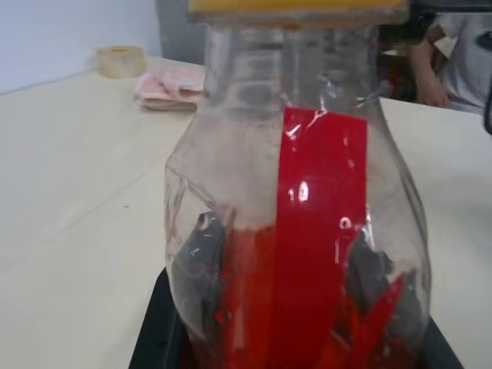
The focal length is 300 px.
To slide the bottle at <297, 267> horizontally in the image until it touches the tape roll, which way does the bottle at <297, 267> move, right or left?
=> left
Rotating the picture 90 degrees counterclockwise, which would sit farther left, the tape roll or the bottle at <297, 267>?
=> the tape roll
Suppose the camera faces due south. Is the tape roll on the east or west side of the bottle at <297, 267>?
=> east
In OpenGL-style texture coordinates with v = 0 at the bottom of the image, which has the greater v, the tape roll or the bottle at <297, 267>?
=> the tape roll
If the tape roll were moved to exactly where the bottle at <297, 267> is, would it look smaller in the photo?
=> no
